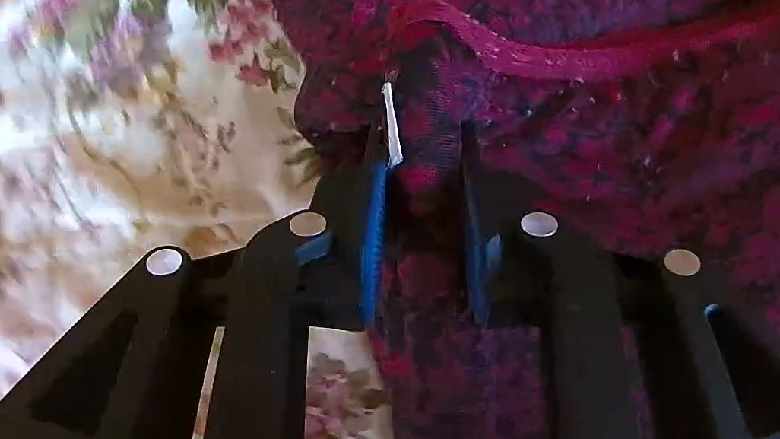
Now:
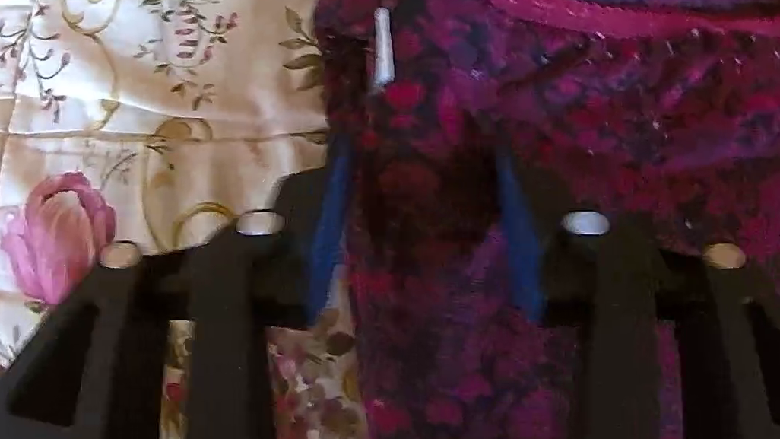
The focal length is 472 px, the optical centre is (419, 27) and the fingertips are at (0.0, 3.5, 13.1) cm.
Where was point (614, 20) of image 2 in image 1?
[592, 61]
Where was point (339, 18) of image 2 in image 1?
[314, 119]
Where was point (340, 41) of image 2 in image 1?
[325, 136]
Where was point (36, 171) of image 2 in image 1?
[89, 291]
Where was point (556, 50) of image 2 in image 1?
[540, 101]
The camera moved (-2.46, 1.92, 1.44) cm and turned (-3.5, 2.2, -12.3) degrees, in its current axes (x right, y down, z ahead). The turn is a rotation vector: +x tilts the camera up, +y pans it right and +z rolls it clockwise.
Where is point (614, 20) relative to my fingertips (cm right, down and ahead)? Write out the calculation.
Match in image 1: (592, 61)
Lens distortion: too large to triangulate
Depth ≈ 17.4 cm
Right of the camera ≈ 7.7 cm
Down from the camera ≈ -0.2 cm
From the fingertips = (right, down, depth) - fingertips = (7.7, -0.2, 17.4) - (0.0, 3.5, 13.1) = (7.7, -3.7, 4.3) cm
Between the fingers? no
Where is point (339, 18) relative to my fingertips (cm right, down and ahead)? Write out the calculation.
Match in image 1: (314, 119)
Lens distortion: small
With the camera's turn undone = (314, 119) rotated by (3.5, -2.2, 12.3) degrees = (282, 64)
Shift in x = 282 - 339 = -57 px
Pixels from centre = 282 - 419 = -137 px
Depth = (focal length * move right - pixels from centre * move ahead) / shift = (472 * (-2.46) - (-137) * 1.44) / (-57) = (-1161.12 - (-197.28)) / (-57) = -963.84 / (-57) = 16.9 cm
Right of the camera = (x - centre x) * depth / focal length = (339 - 419) * 16.9 / 472 = -2.9 cm
Down from the camera = (y - centre y) * depth / focal length = (18 - 27) * 16.9 / 472 = -0.3 cm
From the fingertips = (right, down, depth) - fingertips = (-2.9, -0.3, 16.9) - (0.0, 3.5, 13.1) = (-2.9, -3.8, 3.8) cm
Between the fingers? no
